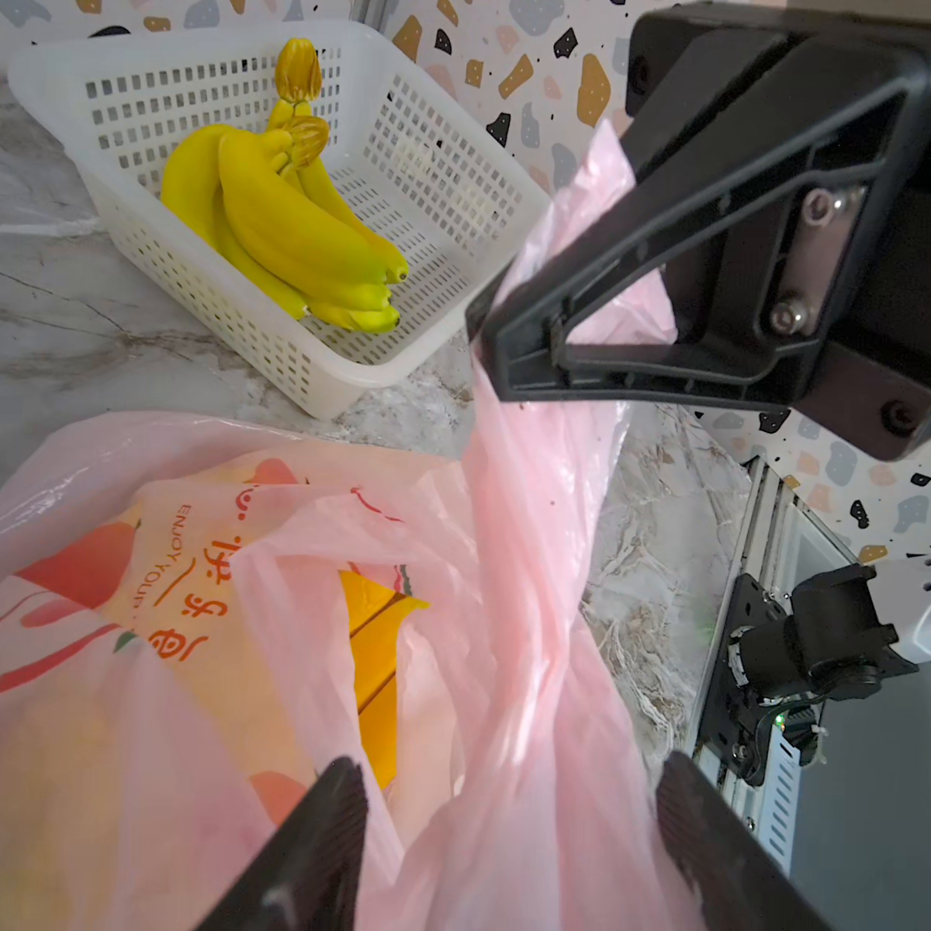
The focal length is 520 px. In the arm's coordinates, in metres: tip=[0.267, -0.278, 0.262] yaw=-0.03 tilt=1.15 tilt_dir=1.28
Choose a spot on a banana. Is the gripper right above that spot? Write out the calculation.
Banana: at (301, 243)
Spot straight below the gripper: (276, 845)
Error right in the image ≈ -0.077 m, after correcting for the viewing angle (in raw pixels, the point is right of the landing spot)
Error up in the image ≈ 0.309 m
Image right, in the arm's axes = (cos(yaw), sin(yaw)) = (cos(-0.03), sin(-0.03)) = (1.000, -0.030)
Image up, in the arm's axes = (-sin(yaw), cos(yaw)) = (0.030, 1.000)
Move = error right · image right + error up · image up = -0.077 · (1.000, -0.030) + 0.309 · (0.030, 1.000) = (-0.068, 0.311) m
New position = tip + move = (0.267, -0.278) + (-0.068, 0.311) = (0.199, 0.033) m
Distance to move = √((-0.068)² + 0.311²) = 0.318 m
Lined up (within 0.02 m)? 0.318 ≥ 0.02, so no
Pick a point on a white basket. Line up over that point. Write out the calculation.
White basket: at (120, 95)
Spot straight below the gripper: (276, 845)
Error right in the image ≈ -0.201 m
Error up in the image ≈ 0.369 m
Image right, in the arm's axes = (cos(yaw), sin(yaw)) = (cos(-0.03), sin(-0.03)) = (1.000, -0.030)
Image up, in the arm's axes = (-sin(yaw), cos(yaw)) = (0.030, 1.000)
Move = error right · image right + error up · image up = -0.201 · (1.000, -0.030) + 0.369 · (0.030, 1.000) = (-0.190, 0.375) m
New position = tip + move = (0.267, -0.278) + (-0.190, 0.375) = (0.077, 0.097) m
Distance to move = √((-0.190)² + 0.375²) = 0.420 m
Lined up to begin with (within 0.02 m)? 0.420 ≥ 0.02, so no
